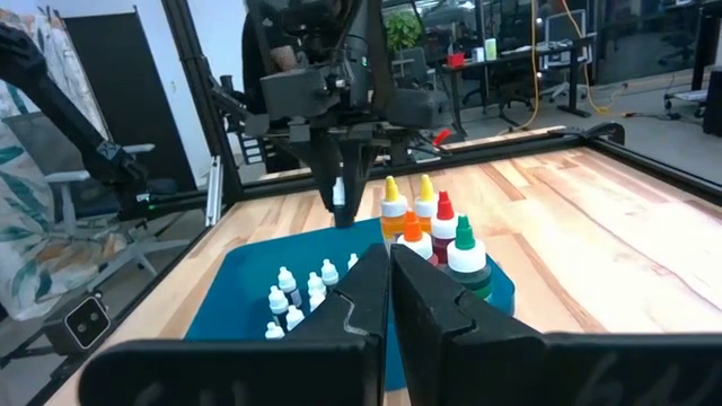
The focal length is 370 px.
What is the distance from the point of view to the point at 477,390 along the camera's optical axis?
5.1 cm

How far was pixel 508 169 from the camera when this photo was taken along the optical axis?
0.686m

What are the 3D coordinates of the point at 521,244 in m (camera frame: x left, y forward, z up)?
(-0.195, 0.439, -0.048)

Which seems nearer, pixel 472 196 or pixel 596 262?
pixel 596 262

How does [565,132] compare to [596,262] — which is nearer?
[596,262]

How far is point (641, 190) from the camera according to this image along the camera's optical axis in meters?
0.510

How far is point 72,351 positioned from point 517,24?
4.444 m

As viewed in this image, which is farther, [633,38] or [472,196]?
[633,38]

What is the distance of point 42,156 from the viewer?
2006 millimetres

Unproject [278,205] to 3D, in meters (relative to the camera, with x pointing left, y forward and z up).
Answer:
(0.163, 0.734, -0.003)

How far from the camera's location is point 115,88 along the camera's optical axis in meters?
2.384

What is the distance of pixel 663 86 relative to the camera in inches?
178.57

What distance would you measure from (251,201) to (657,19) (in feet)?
18.403

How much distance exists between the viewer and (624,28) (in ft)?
14.341

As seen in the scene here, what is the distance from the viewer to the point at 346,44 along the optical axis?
304 millimetres

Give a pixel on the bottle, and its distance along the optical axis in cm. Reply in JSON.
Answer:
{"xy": [340, 195], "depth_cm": 34.1}

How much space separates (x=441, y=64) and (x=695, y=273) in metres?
3.992

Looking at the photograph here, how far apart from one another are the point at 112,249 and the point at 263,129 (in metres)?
2.417
